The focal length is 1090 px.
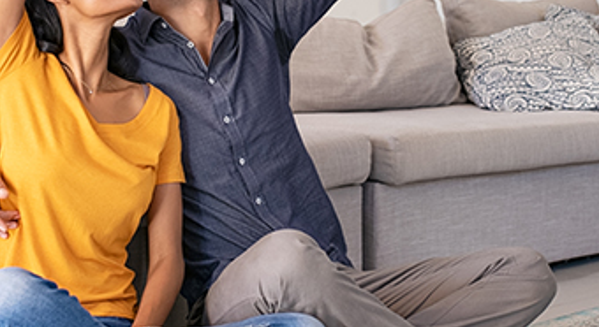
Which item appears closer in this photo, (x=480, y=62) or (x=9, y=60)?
(x=9, y=60)

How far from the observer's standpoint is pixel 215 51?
2.05 meters

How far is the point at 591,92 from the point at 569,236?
60 cm

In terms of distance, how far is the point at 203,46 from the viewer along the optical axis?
2078mm

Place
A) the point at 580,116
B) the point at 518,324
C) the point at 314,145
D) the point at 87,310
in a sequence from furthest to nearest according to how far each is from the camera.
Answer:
1. the point at 580,116
2. the point at 314,145
3. the point at 518,324
4. the point at 87,310

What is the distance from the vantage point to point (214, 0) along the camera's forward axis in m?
2.09

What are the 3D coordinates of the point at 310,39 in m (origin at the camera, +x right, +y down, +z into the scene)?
(0.04, -0.41, 3.61)

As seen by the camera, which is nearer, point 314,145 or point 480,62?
point 314,145

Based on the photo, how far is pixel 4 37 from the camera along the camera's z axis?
5.97ft

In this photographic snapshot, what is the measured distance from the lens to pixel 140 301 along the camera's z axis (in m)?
2.05

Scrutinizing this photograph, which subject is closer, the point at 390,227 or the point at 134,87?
the point at 134,87

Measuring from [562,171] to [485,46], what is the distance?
0.77m

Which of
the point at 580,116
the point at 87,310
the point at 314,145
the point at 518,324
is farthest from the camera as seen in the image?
the point at 580,116

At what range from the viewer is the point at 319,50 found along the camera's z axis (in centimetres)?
362

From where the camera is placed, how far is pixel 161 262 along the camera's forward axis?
1924mm

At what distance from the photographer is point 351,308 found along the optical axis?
176 cm

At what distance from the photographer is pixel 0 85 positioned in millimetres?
1828

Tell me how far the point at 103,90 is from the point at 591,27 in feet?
8.78

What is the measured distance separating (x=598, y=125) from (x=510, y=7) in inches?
37.9

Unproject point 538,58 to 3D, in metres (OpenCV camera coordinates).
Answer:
(0.86, -0.38, 3.91)

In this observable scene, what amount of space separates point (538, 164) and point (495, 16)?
1087 mm

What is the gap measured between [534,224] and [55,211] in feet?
6.29

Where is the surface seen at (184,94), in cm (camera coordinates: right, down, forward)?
(-21, -13, 204)
